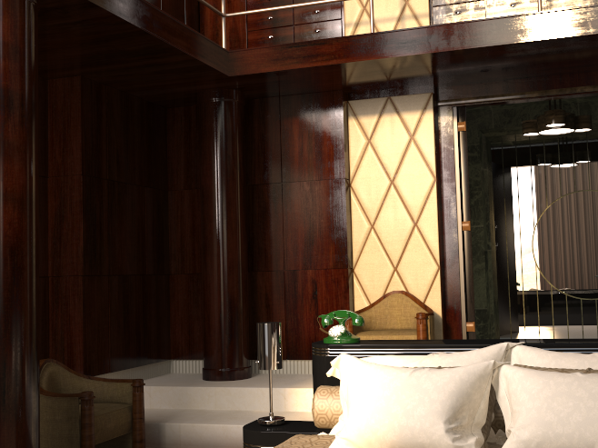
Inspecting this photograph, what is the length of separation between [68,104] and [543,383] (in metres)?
3.61

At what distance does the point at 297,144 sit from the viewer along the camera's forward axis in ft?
18.3

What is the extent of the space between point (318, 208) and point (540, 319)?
101 inches

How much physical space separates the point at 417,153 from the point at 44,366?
270cm

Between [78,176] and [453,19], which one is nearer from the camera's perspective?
[78,176]

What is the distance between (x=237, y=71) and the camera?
16.6 ft

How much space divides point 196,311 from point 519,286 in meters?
2.90

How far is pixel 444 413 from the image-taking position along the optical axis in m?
2.32

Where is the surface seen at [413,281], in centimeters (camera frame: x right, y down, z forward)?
(77, 38, 534)

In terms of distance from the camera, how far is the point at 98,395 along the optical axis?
4344 mm

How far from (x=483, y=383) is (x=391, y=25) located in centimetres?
359

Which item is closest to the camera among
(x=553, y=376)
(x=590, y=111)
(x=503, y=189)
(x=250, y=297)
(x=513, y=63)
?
(x=553, y=376)

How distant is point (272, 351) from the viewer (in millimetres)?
3114

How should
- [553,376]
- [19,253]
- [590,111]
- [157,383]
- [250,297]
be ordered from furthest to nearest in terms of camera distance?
1. [590,111]
2. [250,297]
3. [157,383]
4. [19,253]
5. [553,376]

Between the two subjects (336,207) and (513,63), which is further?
(336,207)

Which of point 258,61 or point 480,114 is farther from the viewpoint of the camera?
point 480,114

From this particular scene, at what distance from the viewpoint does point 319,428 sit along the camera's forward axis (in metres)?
3.03

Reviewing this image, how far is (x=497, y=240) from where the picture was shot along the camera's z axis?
7047 millimetres

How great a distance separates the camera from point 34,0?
3439mm

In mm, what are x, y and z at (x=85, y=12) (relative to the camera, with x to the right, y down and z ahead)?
(-998, -993, 3807)

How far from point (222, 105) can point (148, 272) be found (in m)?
1.25

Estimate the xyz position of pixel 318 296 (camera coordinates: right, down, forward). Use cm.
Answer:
(13, 49, 547)

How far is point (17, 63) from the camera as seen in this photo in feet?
11.0
